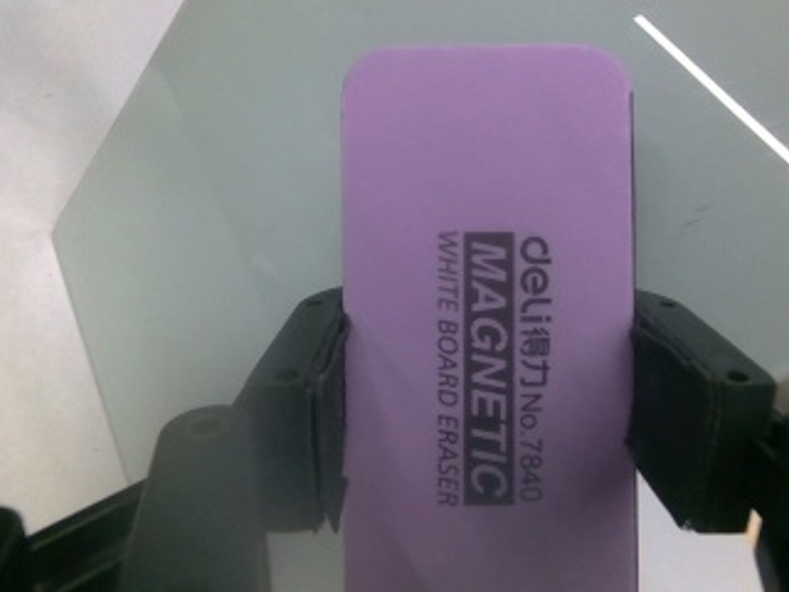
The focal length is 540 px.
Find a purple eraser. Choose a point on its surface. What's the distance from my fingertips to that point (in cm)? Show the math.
Where the fingertips would meet: pixel (477, 326), depth ≈ 11.2 cm
Purple eraser: pixel (489, 129), depth ≈ 8.7 cm
Forward = object depth − fingertip depth = 8.7 − 11.2 = -2.5 cm
Right of the fingertips ≈ 0.0 cm
Down from the fingertips ≈ -3.4 cm
Distance = √(forward² + right² + down²) = √((-2.5)² + 0.0² + (-3.4)²) = 4.2 cm
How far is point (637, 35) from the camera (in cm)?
10.5
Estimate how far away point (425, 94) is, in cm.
8.8
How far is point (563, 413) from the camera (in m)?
0.086
